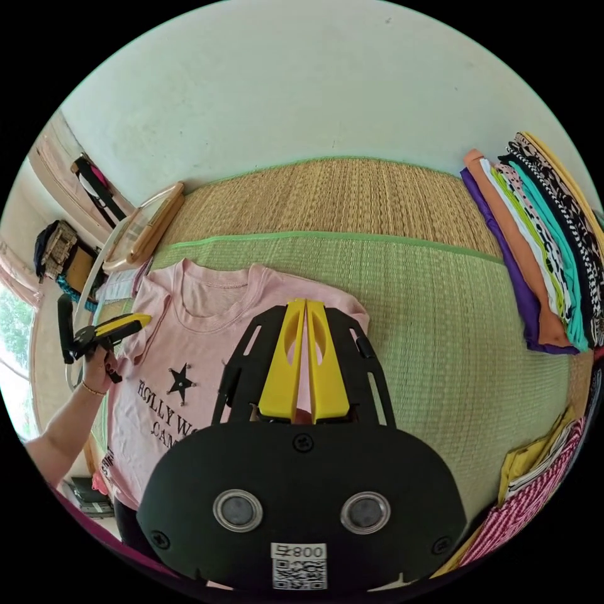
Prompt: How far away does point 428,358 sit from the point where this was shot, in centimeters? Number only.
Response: 18.9

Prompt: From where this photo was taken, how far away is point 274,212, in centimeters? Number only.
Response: 33.3

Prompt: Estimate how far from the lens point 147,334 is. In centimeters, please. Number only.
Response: 31.1

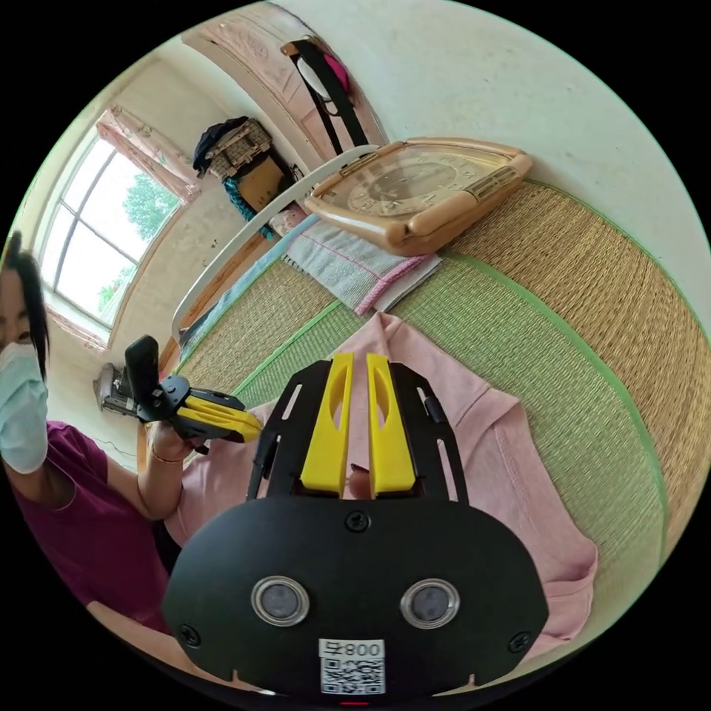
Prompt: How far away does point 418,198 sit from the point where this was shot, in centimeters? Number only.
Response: 27.9

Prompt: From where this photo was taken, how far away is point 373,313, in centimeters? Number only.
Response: 28.8

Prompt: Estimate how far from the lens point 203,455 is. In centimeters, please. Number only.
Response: 34.5

